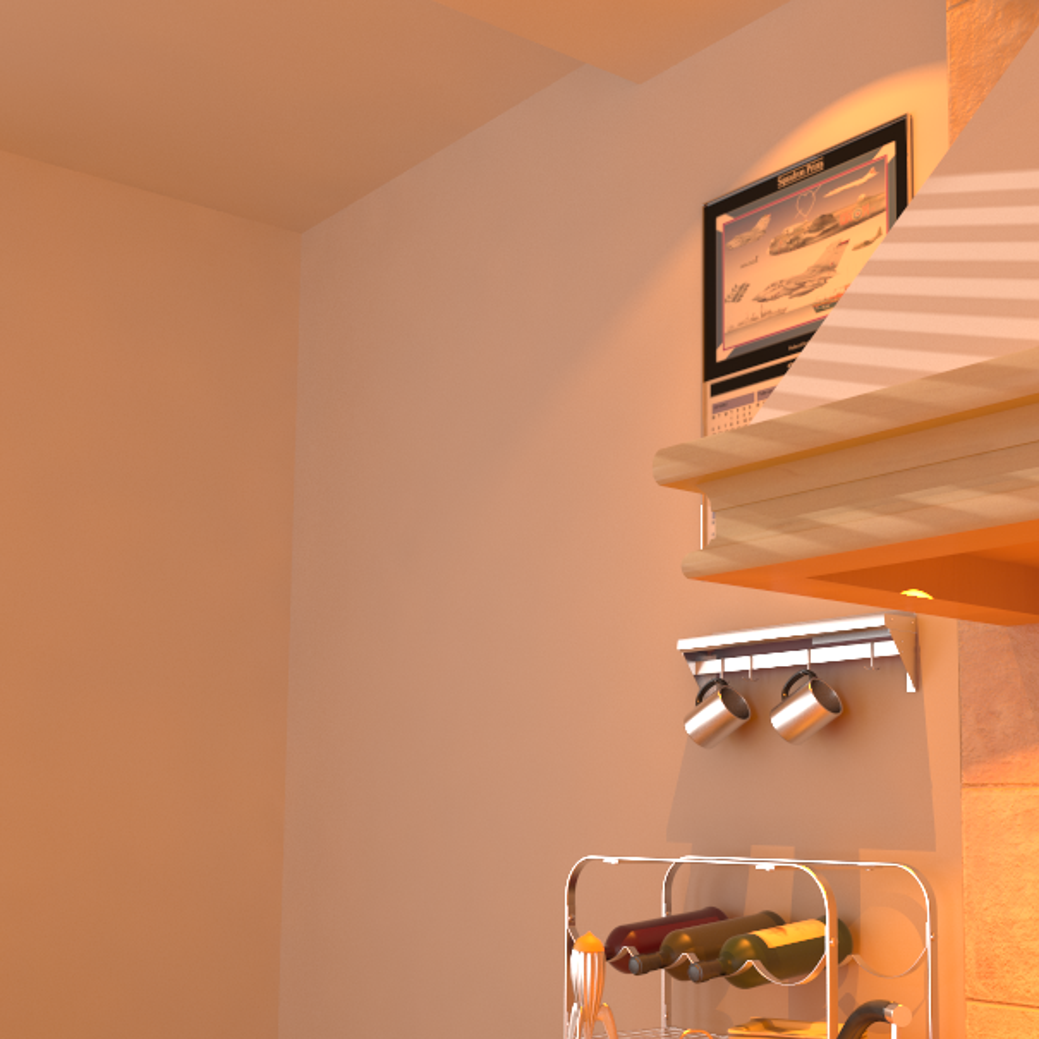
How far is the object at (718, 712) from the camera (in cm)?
233.3
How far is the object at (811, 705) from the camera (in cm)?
219.1
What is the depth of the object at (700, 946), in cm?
216.6
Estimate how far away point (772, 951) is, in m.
2.036
